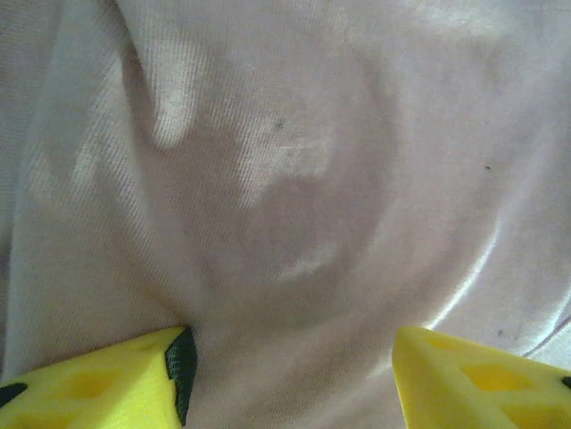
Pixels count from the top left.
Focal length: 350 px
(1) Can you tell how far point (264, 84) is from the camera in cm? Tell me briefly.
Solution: Looks like 8.0 centimeters.
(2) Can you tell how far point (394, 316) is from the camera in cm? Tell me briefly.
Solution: Looks like 10.9 centimeters.
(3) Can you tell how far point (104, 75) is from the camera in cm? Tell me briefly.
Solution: Looks like 7.1 centimeters.
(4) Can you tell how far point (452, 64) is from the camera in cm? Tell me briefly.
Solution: Looks like 9.9 centimeters.
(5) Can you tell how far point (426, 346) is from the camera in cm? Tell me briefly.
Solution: Looks like 7.8 centimeters.
